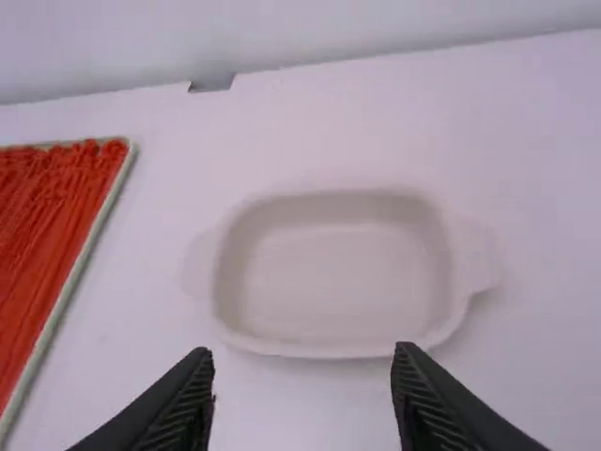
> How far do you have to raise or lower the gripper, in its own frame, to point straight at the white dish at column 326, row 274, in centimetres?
10 cm down
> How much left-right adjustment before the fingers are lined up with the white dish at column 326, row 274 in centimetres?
2 cm right
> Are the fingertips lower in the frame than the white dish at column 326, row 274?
yes
